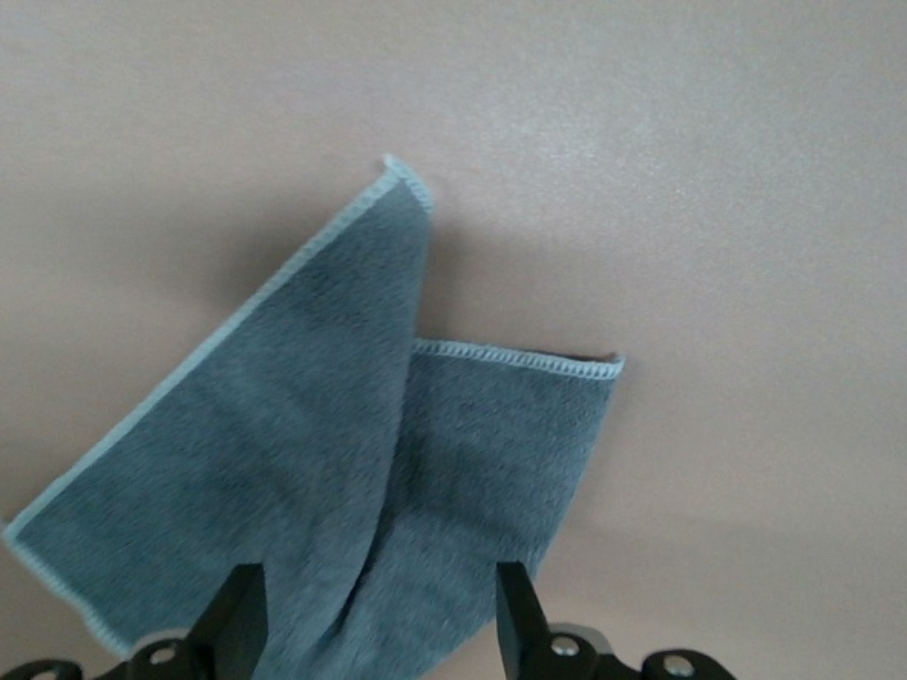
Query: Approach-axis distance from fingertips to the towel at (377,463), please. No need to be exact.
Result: 6 cm.
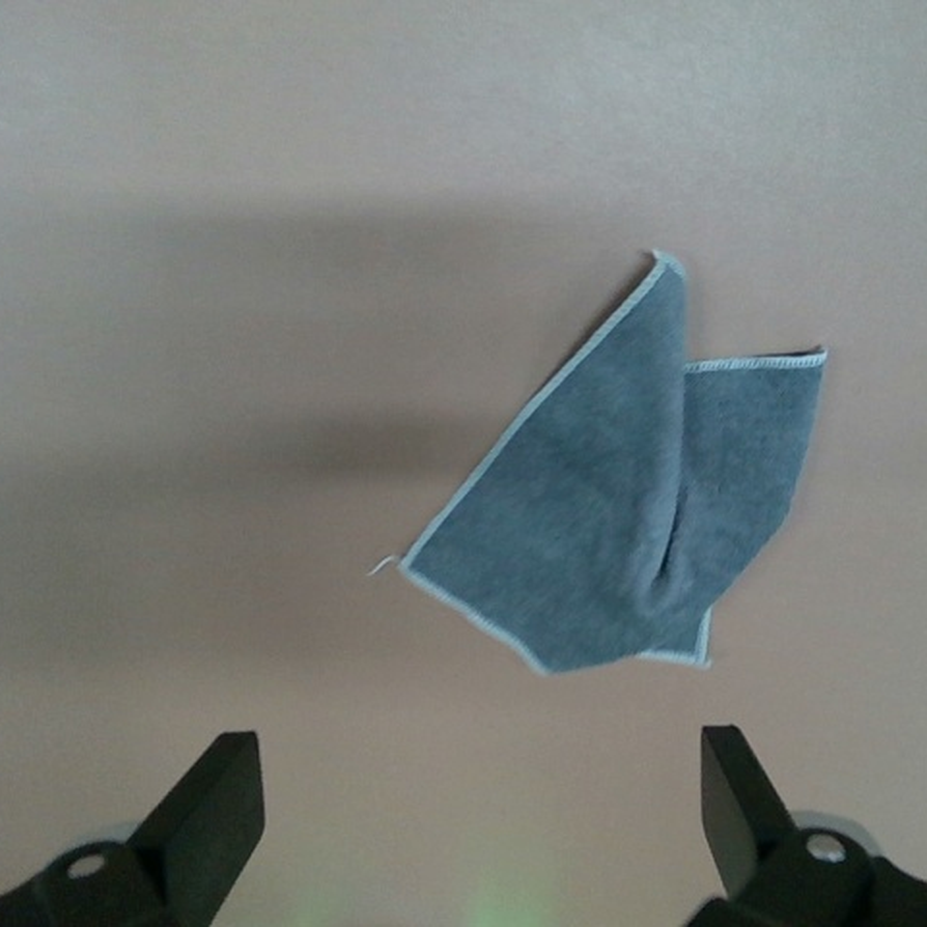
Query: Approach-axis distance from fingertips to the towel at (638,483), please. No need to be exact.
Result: 25 cm.
